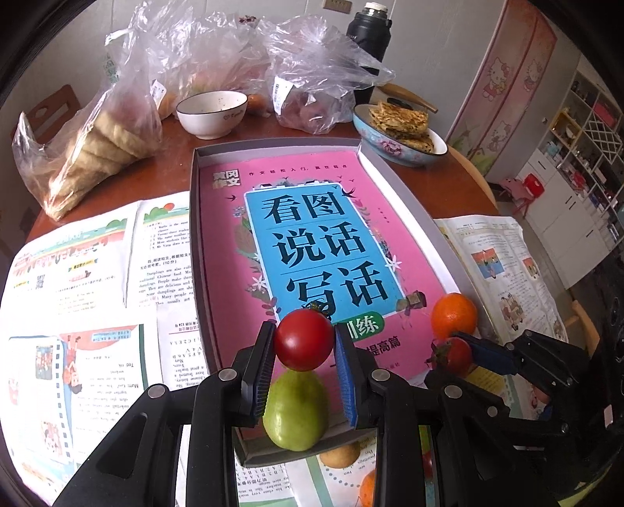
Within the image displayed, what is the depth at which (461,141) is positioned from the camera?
1.337 metres

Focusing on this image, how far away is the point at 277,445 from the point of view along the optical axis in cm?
10.7

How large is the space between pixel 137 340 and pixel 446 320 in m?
0.247

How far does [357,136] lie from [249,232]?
0.299 m

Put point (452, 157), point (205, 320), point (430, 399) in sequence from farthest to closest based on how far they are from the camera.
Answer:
point (452, 157), point (205, 320), point (430, 399)

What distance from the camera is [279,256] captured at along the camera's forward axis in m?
0.205

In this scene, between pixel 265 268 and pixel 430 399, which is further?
pixel 265 268

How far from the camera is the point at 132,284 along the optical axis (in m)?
0.176

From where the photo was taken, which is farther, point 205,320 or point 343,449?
point 205,320

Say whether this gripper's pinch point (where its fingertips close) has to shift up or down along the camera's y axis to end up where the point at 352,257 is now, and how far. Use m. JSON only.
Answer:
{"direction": "up", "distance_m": 0.043}

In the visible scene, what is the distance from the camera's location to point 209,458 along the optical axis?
4.2 cm

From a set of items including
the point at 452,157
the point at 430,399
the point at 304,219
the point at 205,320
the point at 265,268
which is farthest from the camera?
the point at 452,157

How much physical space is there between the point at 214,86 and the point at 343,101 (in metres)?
0.228

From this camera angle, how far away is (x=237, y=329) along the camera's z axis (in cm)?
16.5

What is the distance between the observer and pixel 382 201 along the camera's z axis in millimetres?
270

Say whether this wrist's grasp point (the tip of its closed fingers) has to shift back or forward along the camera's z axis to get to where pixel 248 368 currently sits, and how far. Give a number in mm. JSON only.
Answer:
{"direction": "back", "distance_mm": 49}

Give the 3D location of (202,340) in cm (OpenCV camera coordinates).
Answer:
(-6.2, 4.3, 12.8)

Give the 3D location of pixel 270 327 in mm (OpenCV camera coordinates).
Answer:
(-18, 29, 113)

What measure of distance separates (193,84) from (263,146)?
0.211m

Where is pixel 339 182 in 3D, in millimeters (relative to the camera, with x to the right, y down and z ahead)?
(38, -102, 277)

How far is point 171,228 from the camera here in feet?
0.706

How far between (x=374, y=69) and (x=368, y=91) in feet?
0.569

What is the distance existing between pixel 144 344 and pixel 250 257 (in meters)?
0.117

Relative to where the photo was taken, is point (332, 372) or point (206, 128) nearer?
point (332, 372)

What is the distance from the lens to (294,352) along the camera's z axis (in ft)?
0.338

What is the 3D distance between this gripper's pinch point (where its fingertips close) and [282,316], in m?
0.051

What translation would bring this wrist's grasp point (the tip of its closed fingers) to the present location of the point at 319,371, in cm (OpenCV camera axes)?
(0.9, 3.9, 2.8)
